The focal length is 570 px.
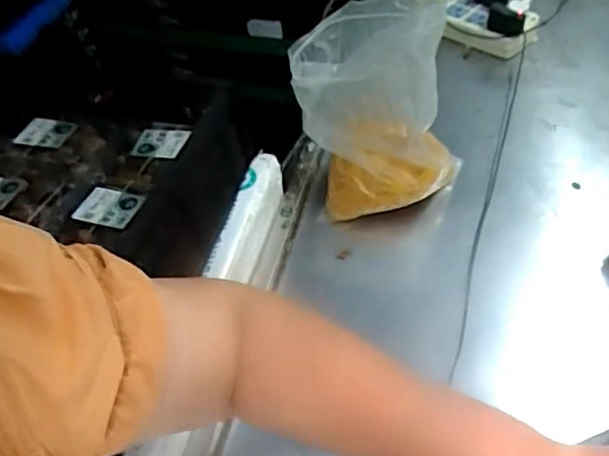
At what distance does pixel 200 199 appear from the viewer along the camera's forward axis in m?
0.79

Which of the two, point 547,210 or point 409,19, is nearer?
point 409,19

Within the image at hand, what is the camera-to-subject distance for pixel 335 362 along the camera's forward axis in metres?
0.33

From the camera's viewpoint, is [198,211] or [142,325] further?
[198,211]

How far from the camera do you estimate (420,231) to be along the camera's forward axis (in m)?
0.65

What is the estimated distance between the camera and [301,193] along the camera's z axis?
66.1cm

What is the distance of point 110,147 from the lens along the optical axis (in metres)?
0.92

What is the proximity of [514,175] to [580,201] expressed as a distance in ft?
0.28

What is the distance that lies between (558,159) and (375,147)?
245 mm

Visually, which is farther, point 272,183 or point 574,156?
point 574,156

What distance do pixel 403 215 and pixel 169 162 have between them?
0.37 metres

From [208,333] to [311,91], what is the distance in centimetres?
33.1

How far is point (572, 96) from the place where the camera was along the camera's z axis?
762 millimetres

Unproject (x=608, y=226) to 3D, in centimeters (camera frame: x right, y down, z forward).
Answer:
(34.9, -0.3, 61.0)

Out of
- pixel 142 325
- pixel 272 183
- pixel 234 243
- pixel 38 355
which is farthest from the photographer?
pixel 272 183

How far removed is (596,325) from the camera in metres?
0.57

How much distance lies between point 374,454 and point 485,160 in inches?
18.67

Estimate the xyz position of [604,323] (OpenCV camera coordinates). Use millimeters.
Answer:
(325, 103, 571)

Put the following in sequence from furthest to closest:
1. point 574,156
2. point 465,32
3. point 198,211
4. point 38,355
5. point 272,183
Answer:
point 465,32 → point 198,211 → point 574,156 → point 272,183 → point 38,355

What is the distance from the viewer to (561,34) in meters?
0.89

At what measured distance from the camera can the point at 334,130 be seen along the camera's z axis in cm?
61.6

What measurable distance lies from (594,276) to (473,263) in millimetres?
140

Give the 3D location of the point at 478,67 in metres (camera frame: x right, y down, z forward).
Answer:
(0.265, -0.242, 0.851)
